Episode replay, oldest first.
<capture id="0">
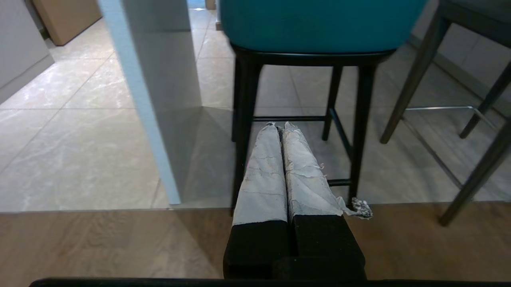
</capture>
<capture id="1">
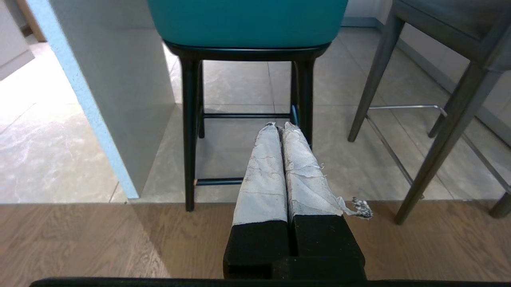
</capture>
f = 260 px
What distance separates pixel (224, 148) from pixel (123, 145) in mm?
about 437 mm
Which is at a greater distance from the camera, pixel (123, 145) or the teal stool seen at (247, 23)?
pixel (123, 145)
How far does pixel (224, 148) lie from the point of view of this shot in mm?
about 1151 mm
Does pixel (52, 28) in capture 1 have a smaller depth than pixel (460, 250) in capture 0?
yes
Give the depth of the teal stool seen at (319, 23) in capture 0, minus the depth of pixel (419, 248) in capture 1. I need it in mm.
-360 mm
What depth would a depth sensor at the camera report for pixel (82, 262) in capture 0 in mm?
about 772 mm
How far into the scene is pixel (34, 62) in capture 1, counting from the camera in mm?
about 1725 mm
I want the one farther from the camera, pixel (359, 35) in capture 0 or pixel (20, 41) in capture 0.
pixel (20, 41) in capture 0
